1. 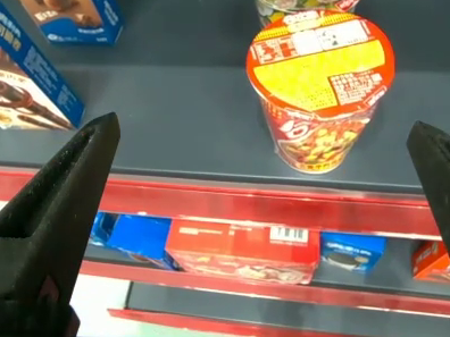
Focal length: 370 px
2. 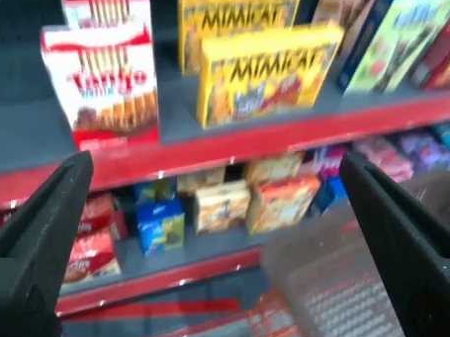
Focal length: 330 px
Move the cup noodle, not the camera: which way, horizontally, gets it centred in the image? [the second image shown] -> right
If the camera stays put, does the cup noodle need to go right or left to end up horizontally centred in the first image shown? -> left
